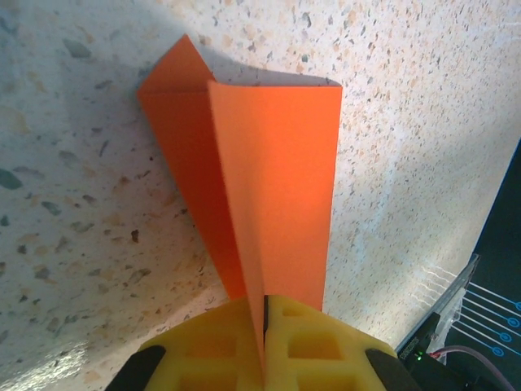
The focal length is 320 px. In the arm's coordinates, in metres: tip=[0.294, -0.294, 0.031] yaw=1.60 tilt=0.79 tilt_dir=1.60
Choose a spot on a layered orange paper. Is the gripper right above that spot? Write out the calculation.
Layered orange paper: pixel (250, 151)
Spot straight below the gripper: (232, 286)
Gap right in the picture: about 0.011 m
Gap up in the picture: about 0.044 m
Picture right, in the arm's axes = (cos(yaw), sin(yaw)) = (cos(1.60), sin(1.60)) = (-0.029, 1.000)
Picture up, in the arm's axes = (-sin(yaw), cos(yaw)) = (-1.000, -0.029)
Move = gap right * picture right + gap up * picture up = 0.011 * (-0.029, 1.000) + 0.044 * (-1.000, -0.029) = (-0.044, 0.010) m
New position = tip + move = (0.294, -0.294) + (-0.044, 0.010) = (0.250, -0.284) m
Distance to move = sqrt((-0.044)^2 + 0.010^2) = 0.045 m
Lined up (within 0.02 m)? 0.045 >= 0.02, so no
